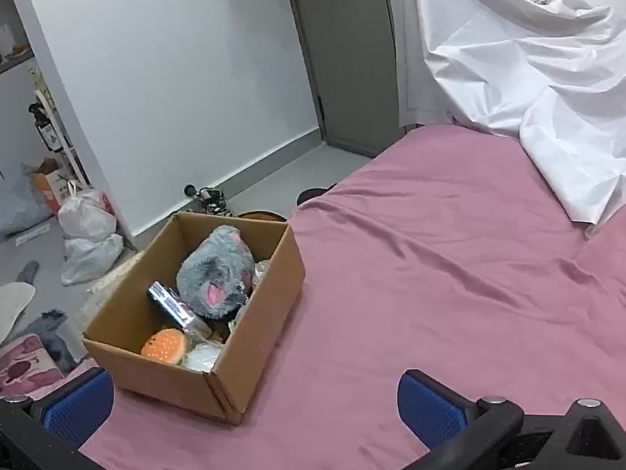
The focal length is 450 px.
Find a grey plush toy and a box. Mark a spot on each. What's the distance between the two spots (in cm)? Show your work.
Grey plush toy: pixel (213, 282), depth ≈ 46.1 cm
Box: pixel (223, 392), depth ≈ 35.1 cm
Offset across the image ≈ 8.7 cm
Depth offset = 46.1 - 35.1 = 11.0 cm
Total distance = sqrt(offset across the image^2 + depth offset^2) = sqrt(8.7^2 + 11.0^2) = 14.0 cm
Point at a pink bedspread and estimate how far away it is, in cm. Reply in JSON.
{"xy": [444, 260], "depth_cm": 45.4}
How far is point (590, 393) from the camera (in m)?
0.282
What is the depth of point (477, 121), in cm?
63.7
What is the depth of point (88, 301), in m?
1.254
